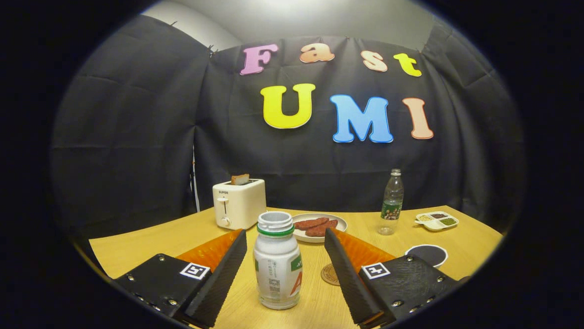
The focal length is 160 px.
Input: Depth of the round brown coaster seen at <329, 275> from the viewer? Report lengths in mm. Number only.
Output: 238
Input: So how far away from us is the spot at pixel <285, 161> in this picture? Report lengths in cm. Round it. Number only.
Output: 85
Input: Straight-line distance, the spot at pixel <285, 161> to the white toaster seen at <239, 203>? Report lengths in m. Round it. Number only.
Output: 0.44
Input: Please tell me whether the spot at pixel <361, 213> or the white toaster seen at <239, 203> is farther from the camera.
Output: spot at pixel <361, 213>
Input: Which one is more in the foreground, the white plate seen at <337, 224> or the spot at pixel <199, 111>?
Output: white plate seen at <337, 224>
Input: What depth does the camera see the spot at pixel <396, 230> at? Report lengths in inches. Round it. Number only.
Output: 16
